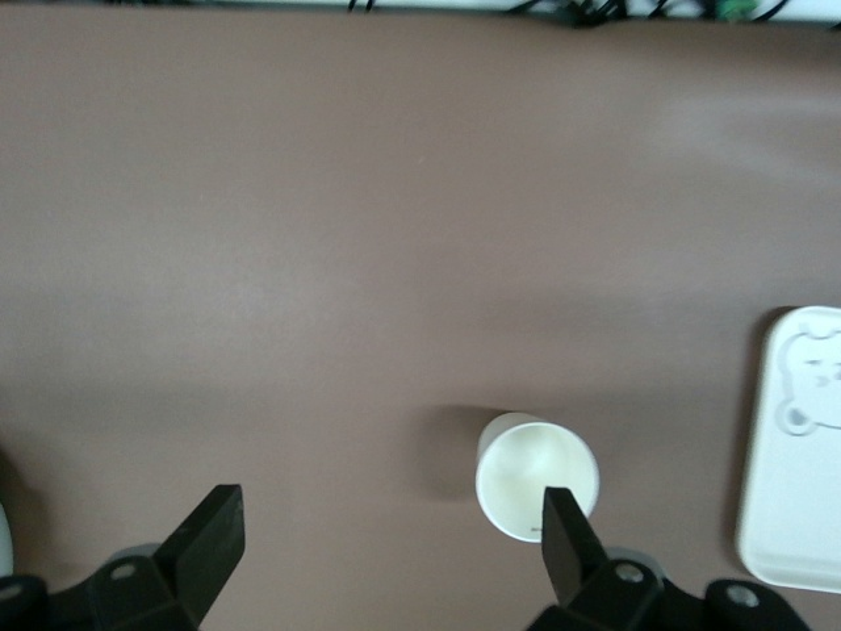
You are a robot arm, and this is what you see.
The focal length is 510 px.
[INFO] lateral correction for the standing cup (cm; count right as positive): 10
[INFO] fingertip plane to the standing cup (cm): 23
